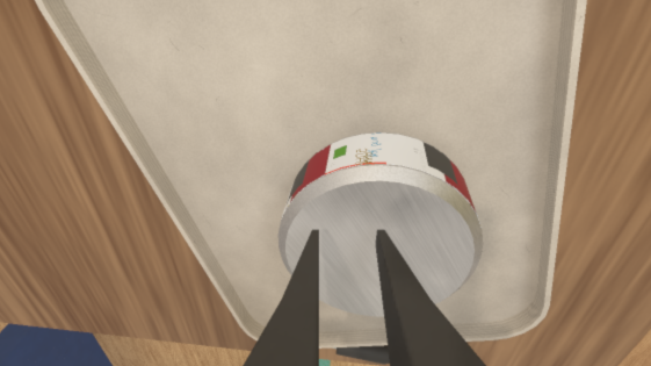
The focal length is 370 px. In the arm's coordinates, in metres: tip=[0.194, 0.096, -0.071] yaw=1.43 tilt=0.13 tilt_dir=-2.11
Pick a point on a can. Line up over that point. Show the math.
Can: pixel (387, 198)
Where the gripper would land: (348, 223)
Offset right in the image: about 0.013 m
Offset up in the image: about 0.013 m
Image right, in the arm's axes = (cos(yaw), sin(yaw)) = (cos(1.43), sin(1.43)) = (0.140, 0.990)
Image up, in the arm's axes = (-sin(yaw), cos(yaw)) = (-0.990, 0.140)
Move = offset right * image right + offset up * image up = 0.013 * (0.140, 0.990) + 0.013 * (-0.990, 0.140) = (-0.011, 0.015) m
New position = tip + move = (0.194, 0.096) + (-0.011, 0.015) = (0.183, 0.111) m
Distance to move = sqrt((-0.011)^2 + 0.015^2) = 0.019 m
Lined up already (within 0.02 m)? 0.019 < 0.02, so yes
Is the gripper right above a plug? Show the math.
Plug: pixel (366, 353)
Where the gripper would land: (348, 223)
Offset right in the image: about 0.016 m
Offset up in the image: about -0.132 m
Image right, in the arm's axes = (cos(yaw), sin(yaw)) = (cos(1.43), sin(1.43)) = (0.140, 0.990)
Image up, in the arm's axes = (-sin(yaw), cos(yaw)) = (-0.990, 0.140)
Move = offset right * image right + offset up * image up = 0.016 * (0.140, 0.990) + (-0.132) * (-0.990, 0.140) = (0.133, -0.003) m
New position = tip + move = (0.194, 0.096) + (0.133, -0.003) = (0.327, 0.093) m
Distance to move = sqrt(0.133^2 + (-0.003)^2) = 0.133 m
Lined up (within 0.02 m)? 0.133 >= 0.02, so no
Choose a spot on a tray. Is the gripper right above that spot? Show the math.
Tray: pixel (325, 66)
Where the gripper would land: (348, 223)
Offset right in the image: about -0.014 m
Offset up in the image: about 0.050 m
Image right, in the arm's axes = (cos(yaw), sin(yaw)) = (cos(1.43), sin(1.43)) = (0.140, 0.990)
Image up, in the arm's axes = (-sin(yaw), cos(yaw)) = (-0.990, 0.140)
Move = offset right * image right + offset up * image up = -0.014 * (0.140, 0.990) + 0.050 * (-0.990, 0.140) = (-0.051, -0.007) m
New position = tip + move = (0.194, 0.096) + (-0.051, -0.007) = (0.143, 0.089) m
Distance to move = sqrt((-0.051)^2 + (-0.007)^2) = 0.051 m
Lined up (within 0.02 m)? 0.051 >= 0.02, so no
